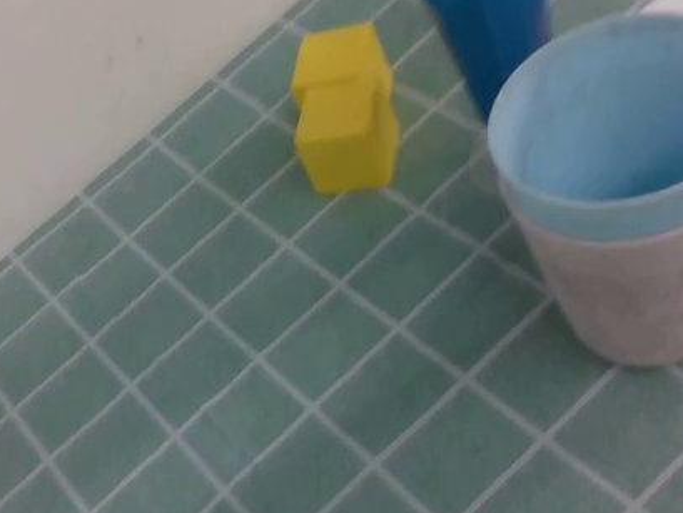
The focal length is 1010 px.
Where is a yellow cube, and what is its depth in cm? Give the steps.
Position in the image: (346, 131)
Edge pixels: (341, 82), (354, 189)
Span in pixels = √((354 - 341)² + (189 - 82)²) = 108 px
Real span ≈ 4.9 cm
Distance from the camera = focal length × real span / span in pixels = 1010 × 4.9 / 108 = 45.8 cm
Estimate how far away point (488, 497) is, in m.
0.367
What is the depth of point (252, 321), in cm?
46.0
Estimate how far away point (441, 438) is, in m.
0.388
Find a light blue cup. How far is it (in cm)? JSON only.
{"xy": [625, 131], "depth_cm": 35.0}
